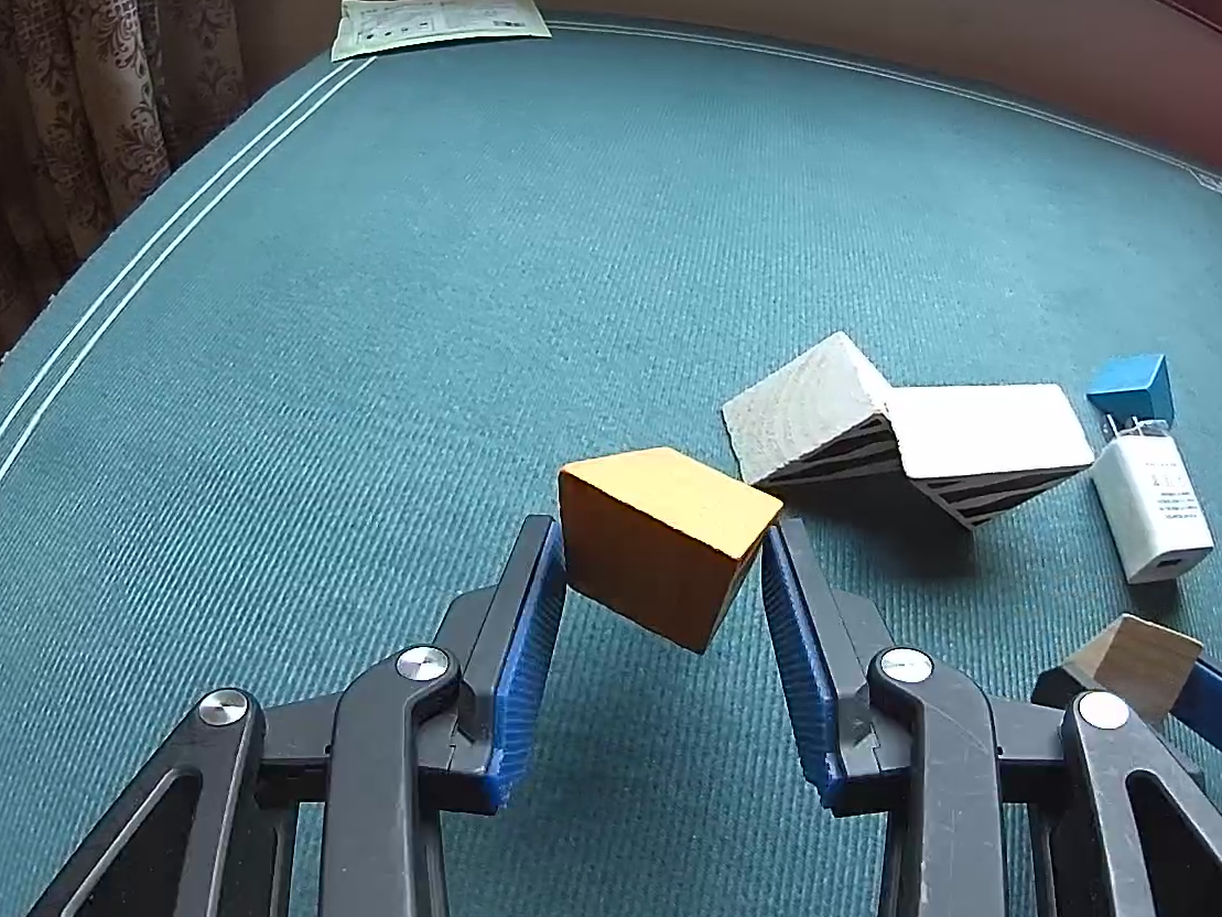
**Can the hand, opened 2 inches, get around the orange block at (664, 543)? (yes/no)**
Yes.

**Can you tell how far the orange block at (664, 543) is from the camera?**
Approximately 9.9 centimeters.

